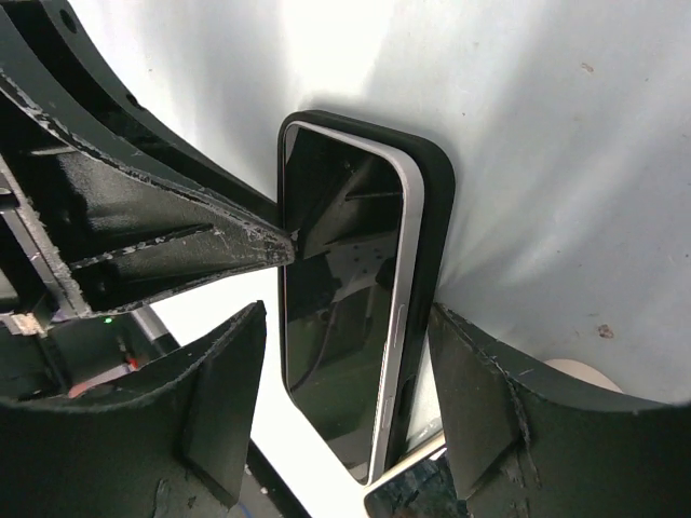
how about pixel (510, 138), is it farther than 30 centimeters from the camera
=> No
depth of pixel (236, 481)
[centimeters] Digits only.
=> 11.0
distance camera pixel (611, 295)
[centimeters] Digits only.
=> 11.0
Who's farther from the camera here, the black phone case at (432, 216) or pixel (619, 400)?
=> black phone case at (432, 216)
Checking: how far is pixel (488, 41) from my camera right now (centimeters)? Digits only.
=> 11.1
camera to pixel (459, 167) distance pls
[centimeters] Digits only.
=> 12.9
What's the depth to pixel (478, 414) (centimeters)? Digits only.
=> 8.9
